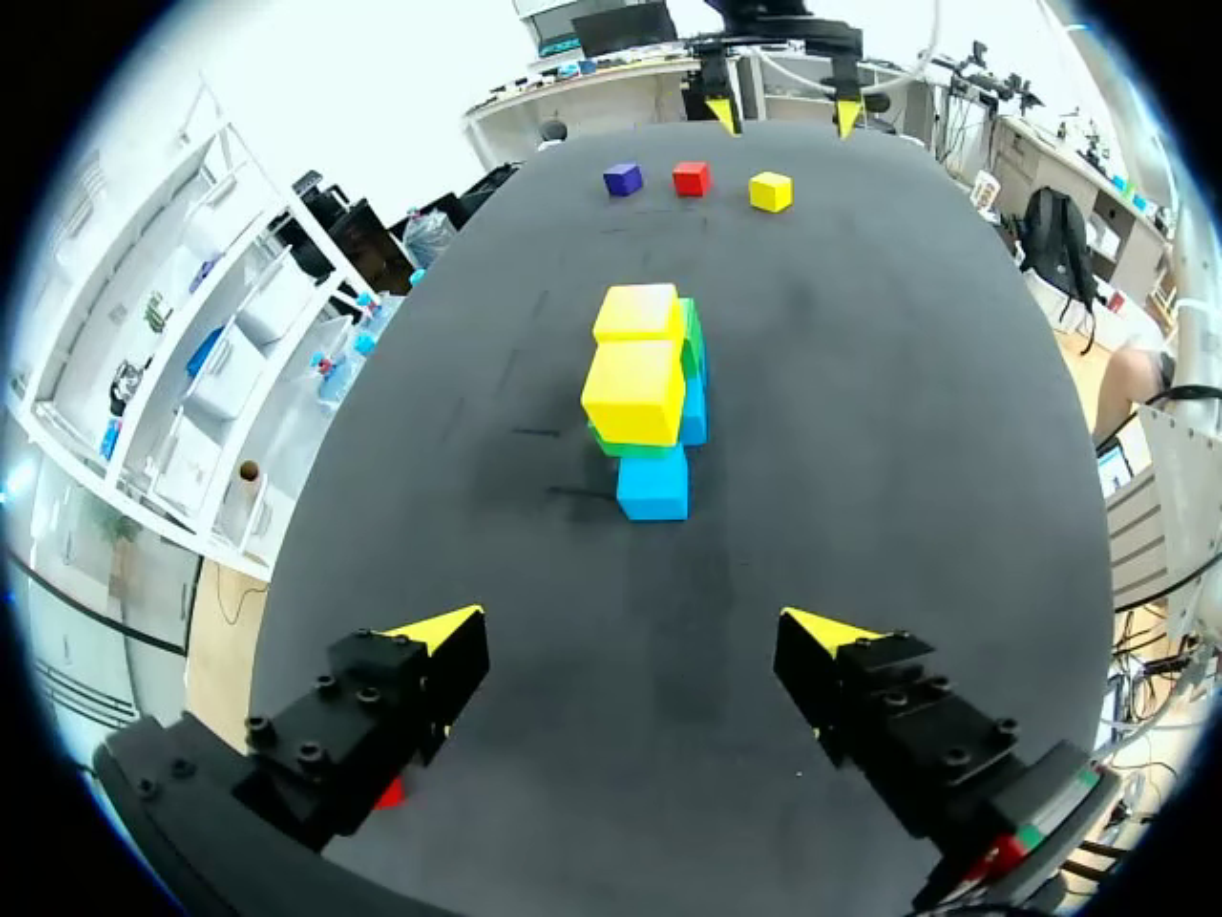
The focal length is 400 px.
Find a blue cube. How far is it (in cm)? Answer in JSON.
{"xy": [652, 491], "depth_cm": 18.4}
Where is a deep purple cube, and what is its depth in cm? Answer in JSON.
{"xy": [621, 180], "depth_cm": 36.4}
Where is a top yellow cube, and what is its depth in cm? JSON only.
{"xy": [638, 314], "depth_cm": 15.5}
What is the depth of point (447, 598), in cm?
21.5
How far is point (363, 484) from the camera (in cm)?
27.5
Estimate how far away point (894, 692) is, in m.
0.053
